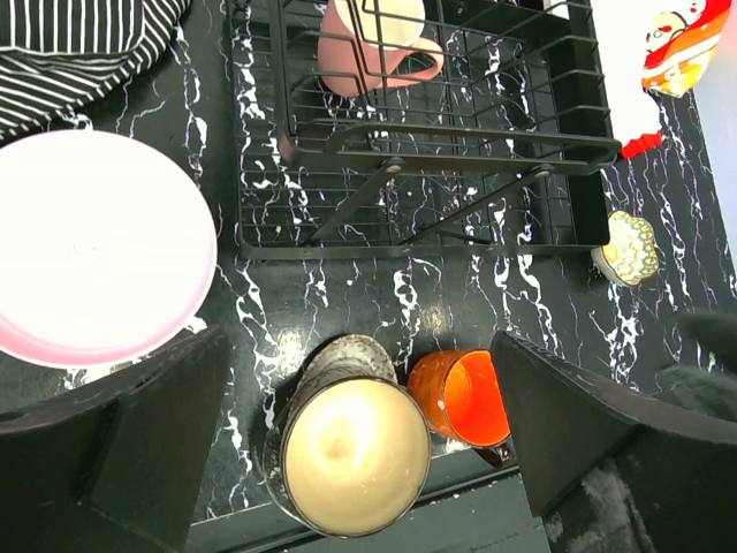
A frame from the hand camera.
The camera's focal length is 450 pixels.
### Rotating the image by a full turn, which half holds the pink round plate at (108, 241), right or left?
Left

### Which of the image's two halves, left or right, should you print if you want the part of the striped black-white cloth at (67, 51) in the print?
Left

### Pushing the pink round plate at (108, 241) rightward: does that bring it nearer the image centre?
Yes

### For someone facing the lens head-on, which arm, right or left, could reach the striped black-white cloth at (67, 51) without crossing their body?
Right

